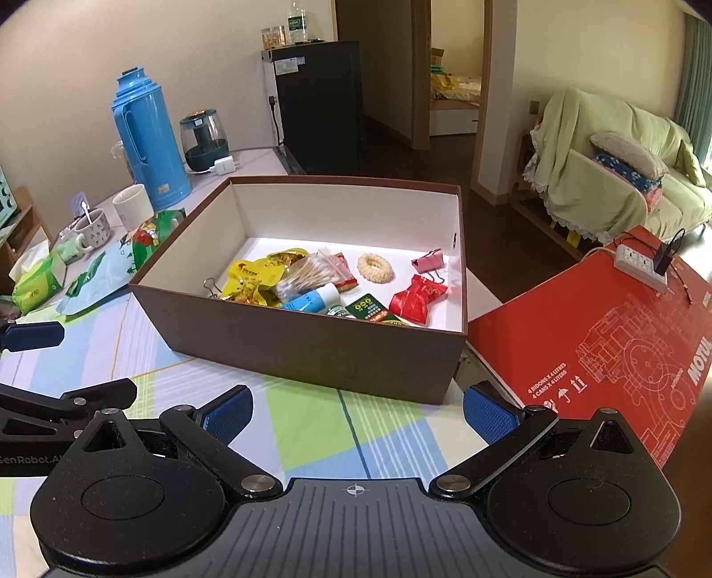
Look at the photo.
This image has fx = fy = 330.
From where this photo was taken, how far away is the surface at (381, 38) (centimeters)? 227.3 cm.
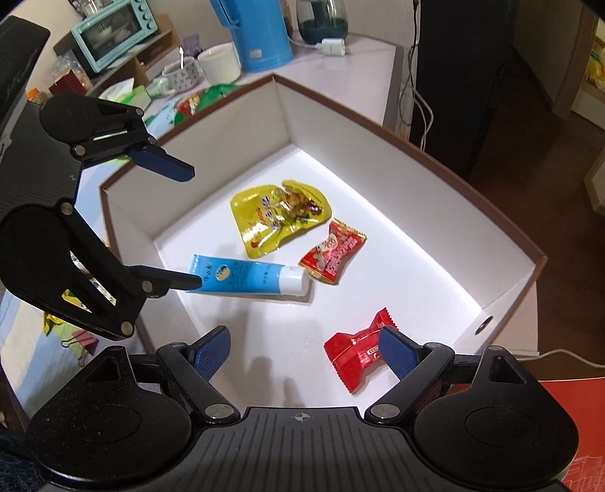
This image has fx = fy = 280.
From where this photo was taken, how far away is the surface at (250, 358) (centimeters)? 26.2 cm.
